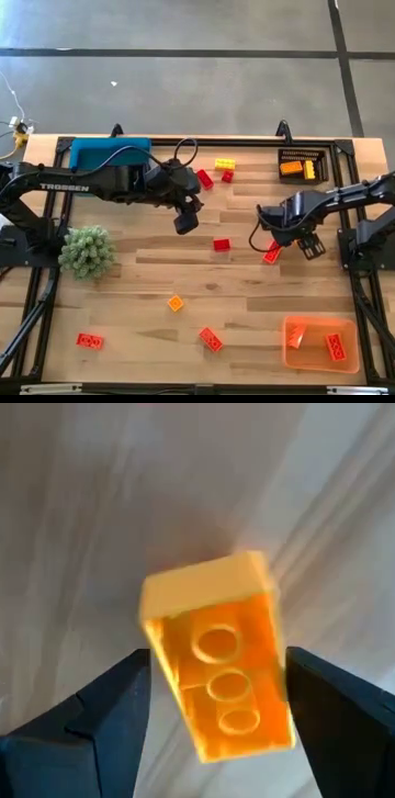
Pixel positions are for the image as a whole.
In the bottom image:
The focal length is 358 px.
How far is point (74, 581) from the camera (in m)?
0.106
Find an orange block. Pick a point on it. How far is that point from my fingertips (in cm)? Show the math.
Where the fingertips would meet: pixel (220, 662), depth: about 10.9 cm
Orange block: pixel (221, 672), depth: about 9.7 cm
Ahead = object depth - fingertip depth = 9.7 - 10.9 = -1.2 cm
Right of the fingertips: about -0.1 cm
Down from the fingertips: about 0.1 cm
Total distance = sqrt(ahead^2 + right^2 + down^2) = sqrt((-1.2)^2 + (-0.1)^2 + 0.1^2) = 1.2 cm
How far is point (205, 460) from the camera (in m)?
0.087
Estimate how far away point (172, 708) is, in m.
0.143
